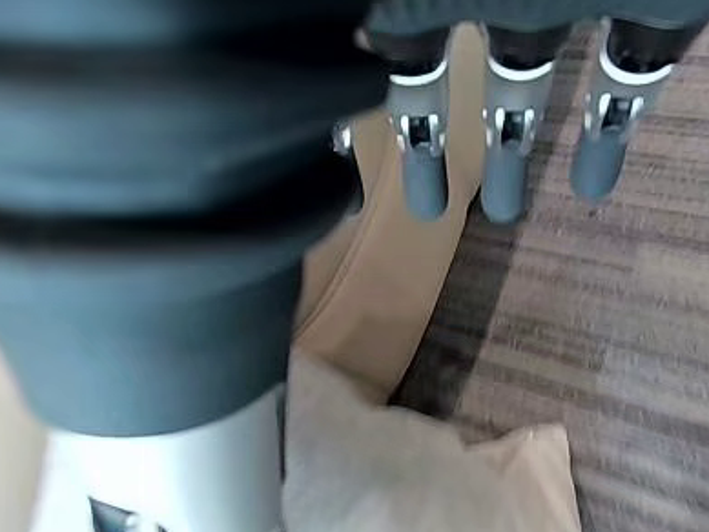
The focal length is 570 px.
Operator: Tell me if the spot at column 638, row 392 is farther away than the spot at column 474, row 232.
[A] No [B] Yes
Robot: [A]
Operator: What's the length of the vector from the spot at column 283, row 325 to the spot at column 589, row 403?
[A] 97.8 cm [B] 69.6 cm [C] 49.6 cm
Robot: [C]
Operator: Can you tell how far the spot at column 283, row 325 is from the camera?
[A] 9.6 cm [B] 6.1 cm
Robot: [B]
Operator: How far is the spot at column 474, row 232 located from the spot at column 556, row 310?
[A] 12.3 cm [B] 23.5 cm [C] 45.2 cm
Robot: [A]
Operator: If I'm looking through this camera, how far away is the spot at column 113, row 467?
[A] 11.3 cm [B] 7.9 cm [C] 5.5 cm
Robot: [C]
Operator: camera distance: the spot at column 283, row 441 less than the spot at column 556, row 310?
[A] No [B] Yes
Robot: [B]
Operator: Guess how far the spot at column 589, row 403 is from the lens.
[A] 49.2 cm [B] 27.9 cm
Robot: [A]
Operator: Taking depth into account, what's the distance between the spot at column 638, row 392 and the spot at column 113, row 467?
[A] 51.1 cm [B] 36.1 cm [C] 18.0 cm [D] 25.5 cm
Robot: [A]
